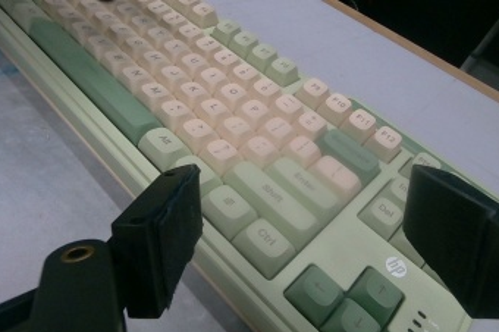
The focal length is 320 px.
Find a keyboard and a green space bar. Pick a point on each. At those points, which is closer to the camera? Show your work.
Keyboard: pixel (176, 91), depth ≈ 18.7 cm
Green space bar: pixel (128, 113), depth ≈ 16.3 cm
Compare the depths: 16.3 < 18.7
Answer: green space bar
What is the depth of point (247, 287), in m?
0.13
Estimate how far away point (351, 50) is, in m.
0.36
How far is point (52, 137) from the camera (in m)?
0.18
